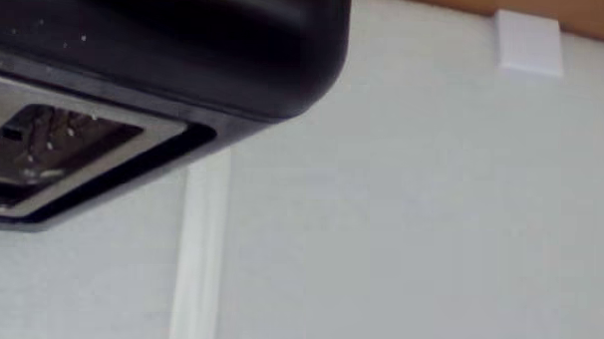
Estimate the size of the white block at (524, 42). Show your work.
Actual span: about 7.2 cm
Endpoints: (497, 38), (561, 48)
Apparent span = sqrt((561 - 497)^2 + (48 - 38)^2) = 65 px
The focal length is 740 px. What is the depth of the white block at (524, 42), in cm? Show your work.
Distance from the camera = focal length * actual span / apparent span = 740 * 7.2 / 65 = 82.0 cm
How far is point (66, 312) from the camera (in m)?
0.567
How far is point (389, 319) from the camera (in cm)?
64.7
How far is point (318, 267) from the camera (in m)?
0.646
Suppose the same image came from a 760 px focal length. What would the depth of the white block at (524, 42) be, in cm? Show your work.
Distance from the camera = focal length * actual span / apparent span = 760 * 7.2 / 65 = 84.2 cm
